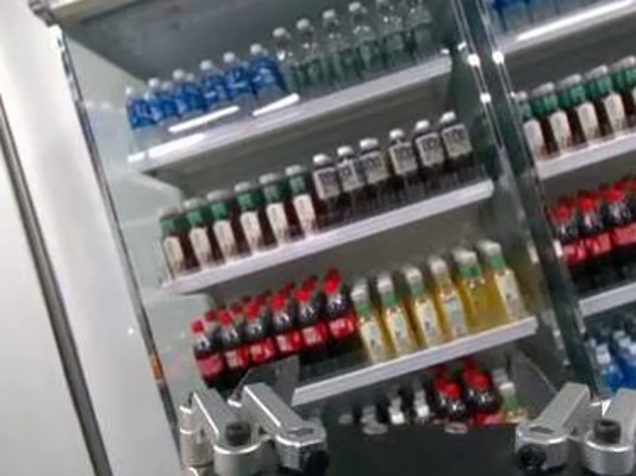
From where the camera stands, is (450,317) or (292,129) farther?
(292,129)

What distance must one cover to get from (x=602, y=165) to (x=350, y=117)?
2.472 feet

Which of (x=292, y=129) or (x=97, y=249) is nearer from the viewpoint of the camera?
(x=292, y=129)

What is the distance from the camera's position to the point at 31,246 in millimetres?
2211

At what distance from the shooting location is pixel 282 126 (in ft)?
4.772

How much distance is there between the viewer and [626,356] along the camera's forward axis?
1.337 m

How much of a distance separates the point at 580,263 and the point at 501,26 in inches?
25.54

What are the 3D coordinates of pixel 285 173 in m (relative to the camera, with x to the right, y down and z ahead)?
(-0.079, -0.167, 1.468)

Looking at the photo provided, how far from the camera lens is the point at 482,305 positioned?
139.3cm

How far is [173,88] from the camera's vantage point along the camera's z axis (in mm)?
1501

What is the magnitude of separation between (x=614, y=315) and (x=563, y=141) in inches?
21.30

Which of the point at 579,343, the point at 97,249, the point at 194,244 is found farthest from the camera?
the point at 97,249

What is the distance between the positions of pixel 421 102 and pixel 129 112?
79.1cm

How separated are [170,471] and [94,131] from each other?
1412 millimetres

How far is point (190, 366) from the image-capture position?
4.885 feet

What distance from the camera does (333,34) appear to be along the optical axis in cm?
146.6

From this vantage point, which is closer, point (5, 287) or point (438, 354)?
point (438, 354)

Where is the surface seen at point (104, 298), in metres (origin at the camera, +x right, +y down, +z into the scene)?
(-0.810, 0.234, 2.221)

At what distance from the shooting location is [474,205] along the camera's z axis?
5.336ft

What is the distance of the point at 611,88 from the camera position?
1.369 metres

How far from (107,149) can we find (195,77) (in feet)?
0.975

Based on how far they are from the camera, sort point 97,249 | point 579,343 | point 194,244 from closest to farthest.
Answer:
point 579,343 → point 194,244 → point 97,249

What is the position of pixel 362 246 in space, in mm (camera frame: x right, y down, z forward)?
(138, 26, 1703)
